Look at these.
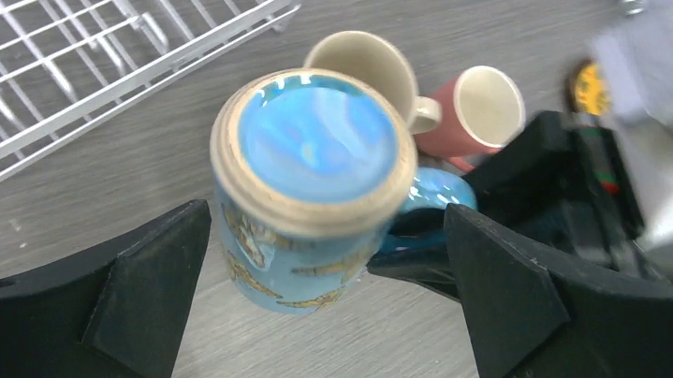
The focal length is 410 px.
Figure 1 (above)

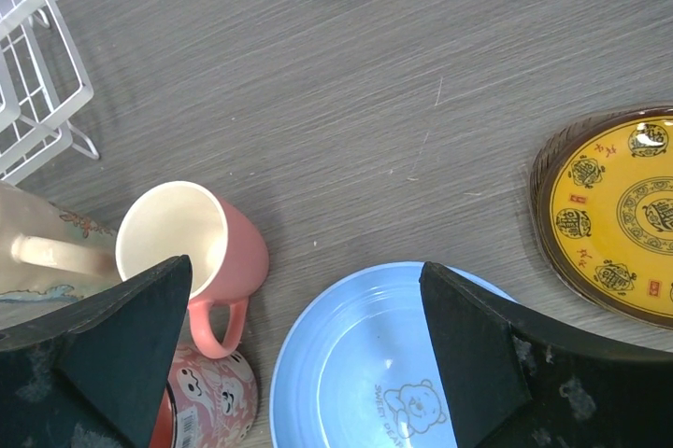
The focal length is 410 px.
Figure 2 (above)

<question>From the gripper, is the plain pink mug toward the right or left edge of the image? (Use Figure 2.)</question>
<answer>left</answer>
